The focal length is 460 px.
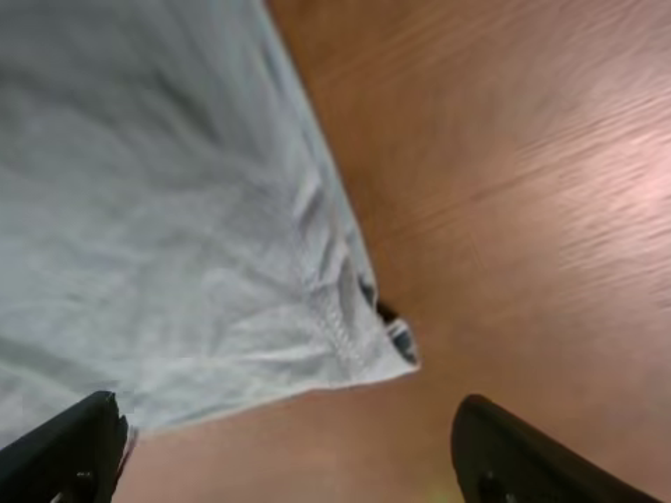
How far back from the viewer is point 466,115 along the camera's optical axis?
0.446ft

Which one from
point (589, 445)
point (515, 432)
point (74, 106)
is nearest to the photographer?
point (515, 432)

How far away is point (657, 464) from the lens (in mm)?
219

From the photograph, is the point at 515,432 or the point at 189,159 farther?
the point at 189,159

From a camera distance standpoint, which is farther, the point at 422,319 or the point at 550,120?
the point at 422,319

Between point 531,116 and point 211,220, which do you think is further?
point 211,220

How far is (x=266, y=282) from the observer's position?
17.0 cm

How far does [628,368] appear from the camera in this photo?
0.188 m

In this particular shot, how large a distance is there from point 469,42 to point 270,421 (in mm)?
177

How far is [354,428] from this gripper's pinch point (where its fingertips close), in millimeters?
132

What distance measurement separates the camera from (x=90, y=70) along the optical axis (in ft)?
0.424

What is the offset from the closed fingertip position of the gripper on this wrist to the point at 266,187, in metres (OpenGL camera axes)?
(-0.013, 0.056, -0.055)

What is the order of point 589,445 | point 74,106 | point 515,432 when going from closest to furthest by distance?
point 515,432
point 74,106
point 589,445

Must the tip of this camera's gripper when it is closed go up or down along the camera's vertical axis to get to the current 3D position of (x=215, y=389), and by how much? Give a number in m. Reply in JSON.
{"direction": "down", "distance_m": 0.029}

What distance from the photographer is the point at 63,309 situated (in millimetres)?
181

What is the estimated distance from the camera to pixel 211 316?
18.0 centimetres

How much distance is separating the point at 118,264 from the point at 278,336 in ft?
0.228

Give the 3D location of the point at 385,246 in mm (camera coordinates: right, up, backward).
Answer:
(17, 2, -160)

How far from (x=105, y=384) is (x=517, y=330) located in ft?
0.601

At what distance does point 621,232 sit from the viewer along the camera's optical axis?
0.156m

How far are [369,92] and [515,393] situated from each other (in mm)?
140

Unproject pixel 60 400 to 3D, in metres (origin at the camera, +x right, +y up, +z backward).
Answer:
(-0.138, -0.075, -0.214)

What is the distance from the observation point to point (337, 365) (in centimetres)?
19.3

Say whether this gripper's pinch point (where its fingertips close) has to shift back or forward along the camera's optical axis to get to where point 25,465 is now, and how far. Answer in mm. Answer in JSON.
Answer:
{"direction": "back", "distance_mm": 36}

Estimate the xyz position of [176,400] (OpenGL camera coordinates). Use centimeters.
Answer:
(-7.6, -7.1, -20.9)

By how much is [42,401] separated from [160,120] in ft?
0.556

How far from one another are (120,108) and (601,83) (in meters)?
0.139
